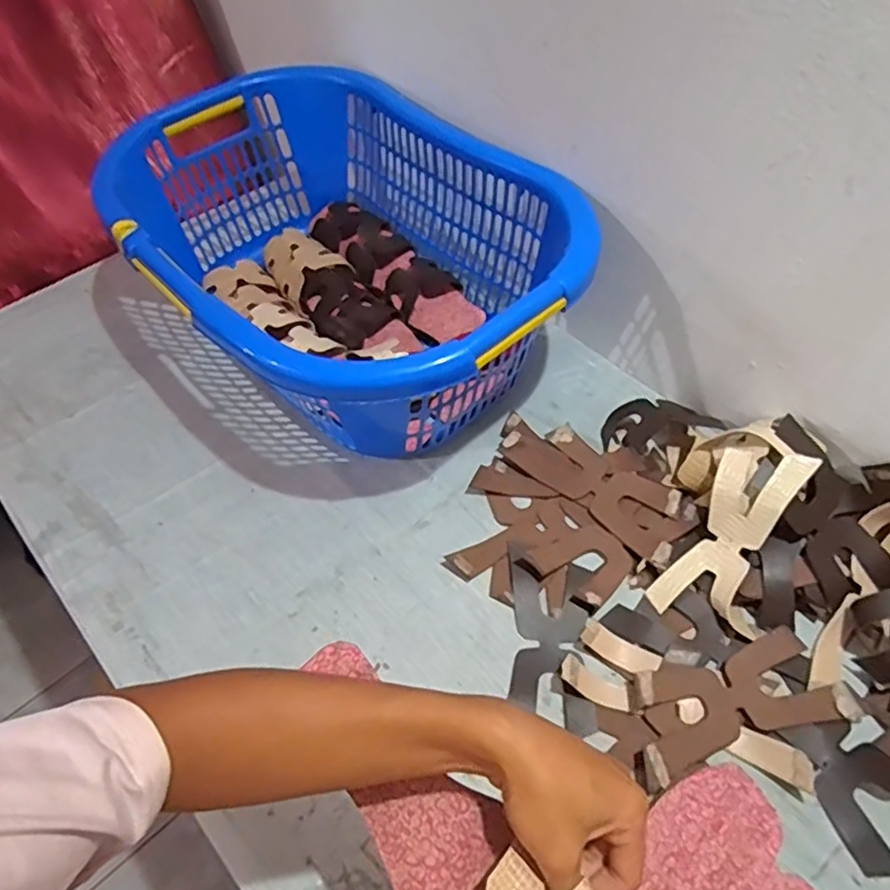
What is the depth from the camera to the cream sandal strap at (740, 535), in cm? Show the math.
Opposite edges: (805, 455), (741, 635)
Real size parallel to the image plane ≈ 18.9 cm
Size in pixels = √((805 − 741)² + (635 − 455)²) = 191 px
Focal length ≈ 640 px
Distance = focal length × real size / size in pixels = 640 × 18.9 / 191 = 63.3 cm
